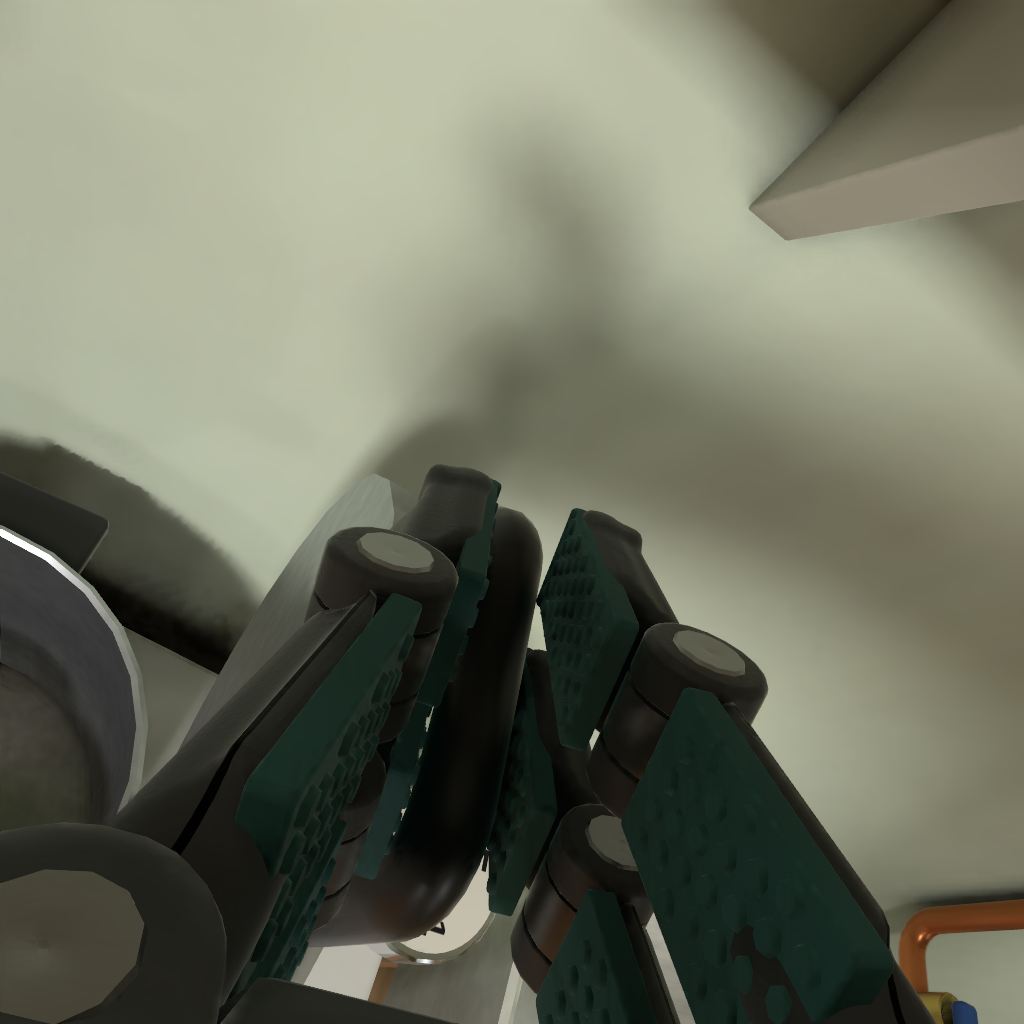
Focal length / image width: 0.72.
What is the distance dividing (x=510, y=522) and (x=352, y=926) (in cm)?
7.4

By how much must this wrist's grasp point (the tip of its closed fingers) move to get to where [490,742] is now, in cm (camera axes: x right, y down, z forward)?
(0.0, 1.2, -0.8)

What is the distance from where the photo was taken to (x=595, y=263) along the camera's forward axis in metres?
0.269

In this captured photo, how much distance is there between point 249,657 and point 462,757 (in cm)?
19.4

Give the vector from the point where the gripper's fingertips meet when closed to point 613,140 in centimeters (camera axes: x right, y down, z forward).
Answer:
(3.6, -14.3, 11.0)

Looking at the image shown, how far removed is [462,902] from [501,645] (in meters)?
0.165

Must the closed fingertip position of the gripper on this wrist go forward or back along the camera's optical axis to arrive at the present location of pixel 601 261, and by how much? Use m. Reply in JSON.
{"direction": "forward", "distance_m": 0.141}

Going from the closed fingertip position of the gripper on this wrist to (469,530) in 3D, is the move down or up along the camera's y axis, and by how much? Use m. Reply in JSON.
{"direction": "up", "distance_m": 0.022}

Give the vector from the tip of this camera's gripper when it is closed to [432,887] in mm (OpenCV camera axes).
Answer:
(-8, 30, -18)

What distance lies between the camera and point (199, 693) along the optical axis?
1.779ft

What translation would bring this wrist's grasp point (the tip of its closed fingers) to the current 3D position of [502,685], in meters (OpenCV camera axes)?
(0.002, 0.005, -0.002)

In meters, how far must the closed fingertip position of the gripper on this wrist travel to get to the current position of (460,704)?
0.010

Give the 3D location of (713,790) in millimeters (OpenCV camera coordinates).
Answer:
(20, 27, 73)

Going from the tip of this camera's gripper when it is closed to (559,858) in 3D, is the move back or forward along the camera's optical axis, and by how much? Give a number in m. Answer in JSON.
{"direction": "back", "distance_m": 0.030}

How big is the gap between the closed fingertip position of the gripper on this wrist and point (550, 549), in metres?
0.269

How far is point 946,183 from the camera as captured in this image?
16.0 centimetres

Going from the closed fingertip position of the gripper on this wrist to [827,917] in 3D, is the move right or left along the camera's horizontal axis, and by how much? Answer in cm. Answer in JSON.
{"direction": "right", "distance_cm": 2.7}

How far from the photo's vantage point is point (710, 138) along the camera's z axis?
229 mm

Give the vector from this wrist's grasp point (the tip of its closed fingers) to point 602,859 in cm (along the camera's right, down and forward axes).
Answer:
(1.5, 2.0, -3.1)

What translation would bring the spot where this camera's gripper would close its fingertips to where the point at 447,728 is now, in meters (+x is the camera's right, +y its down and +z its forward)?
(-0.007, 0.010, -0.007)
